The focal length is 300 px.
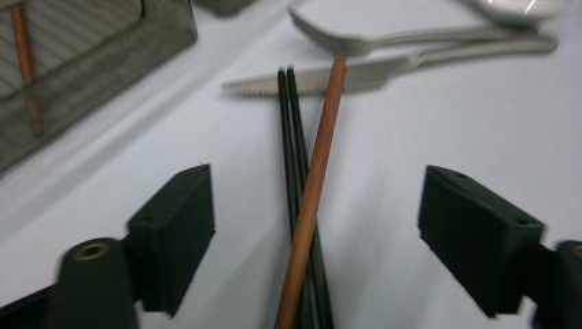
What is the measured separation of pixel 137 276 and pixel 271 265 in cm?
6.9

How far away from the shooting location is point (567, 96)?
190 mm

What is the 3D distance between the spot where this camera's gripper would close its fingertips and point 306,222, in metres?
0.017

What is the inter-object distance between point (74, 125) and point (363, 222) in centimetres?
16.0

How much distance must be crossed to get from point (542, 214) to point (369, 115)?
0.098 meters

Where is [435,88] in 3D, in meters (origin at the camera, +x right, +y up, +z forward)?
(0.092, 0.048, 0.189)

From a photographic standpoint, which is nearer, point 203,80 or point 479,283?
point 479,283

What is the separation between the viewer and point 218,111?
17.1cm

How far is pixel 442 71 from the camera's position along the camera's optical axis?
0.197 m

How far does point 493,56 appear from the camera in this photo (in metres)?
0.207

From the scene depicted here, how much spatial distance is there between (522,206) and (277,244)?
123 mm

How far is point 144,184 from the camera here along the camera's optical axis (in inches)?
5.69

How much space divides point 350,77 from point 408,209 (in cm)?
8.8

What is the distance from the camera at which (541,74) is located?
0.657ft

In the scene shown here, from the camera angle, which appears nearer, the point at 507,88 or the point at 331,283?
the point at 331,283

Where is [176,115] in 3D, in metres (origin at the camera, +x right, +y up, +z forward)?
(-0.065, 0.027, 0.168)

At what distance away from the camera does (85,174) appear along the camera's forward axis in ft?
0.479

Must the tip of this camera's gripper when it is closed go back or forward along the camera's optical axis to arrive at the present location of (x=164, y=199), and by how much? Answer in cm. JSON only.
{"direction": "back", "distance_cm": 3.9}

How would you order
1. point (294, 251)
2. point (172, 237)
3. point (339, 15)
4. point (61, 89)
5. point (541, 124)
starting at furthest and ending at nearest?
point (339, 15) > point (541, 124) > point (61, 89) > point (294, 251) > point (172, 237)

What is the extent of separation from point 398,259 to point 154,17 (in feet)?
0.585

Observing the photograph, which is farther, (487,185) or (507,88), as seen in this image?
(507,88)

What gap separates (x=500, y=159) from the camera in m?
0.161

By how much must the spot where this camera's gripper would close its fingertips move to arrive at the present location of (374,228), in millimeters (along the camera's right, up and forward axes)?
(29, -22, 24)

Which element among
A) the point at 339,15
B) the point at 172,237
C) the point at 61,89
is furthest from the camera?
the point at 339,15

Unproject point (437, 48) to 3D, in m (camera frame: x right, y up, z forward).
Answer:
(0.103, 0.081, 0.208)

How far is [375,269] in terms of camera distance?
0.419ft

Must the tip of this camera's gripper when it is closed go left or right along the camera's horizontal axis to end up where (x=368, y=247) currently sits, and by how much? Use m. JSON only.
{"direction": "right", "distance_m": 0.025}
